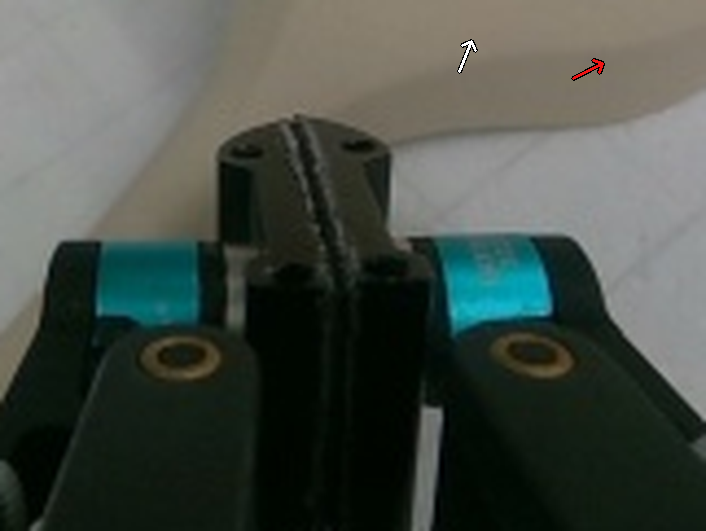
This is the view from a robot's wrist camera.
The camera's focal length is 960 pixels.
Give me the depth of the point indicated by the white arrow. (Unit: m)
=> around 0.125 meters
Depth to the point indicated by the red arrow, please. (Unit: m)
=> around 0.128 meters
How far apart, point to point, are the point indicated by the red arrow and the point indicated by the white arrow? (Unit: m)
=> around 0.017 meters
